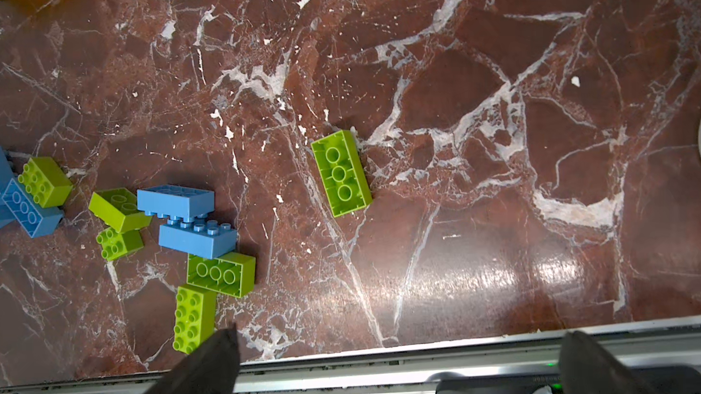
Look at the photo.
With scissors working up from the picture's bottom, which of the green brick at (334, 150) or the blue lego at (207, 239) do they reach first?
The blue lego
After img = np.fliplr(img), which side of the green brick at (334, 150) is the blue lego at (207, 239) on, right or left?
Right
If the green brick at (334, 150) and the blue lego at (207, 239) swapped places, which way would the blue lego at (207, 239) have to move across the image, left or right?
Right
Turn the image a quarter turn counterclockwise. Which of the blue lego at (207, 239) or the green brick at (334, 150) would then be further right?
The blue lego
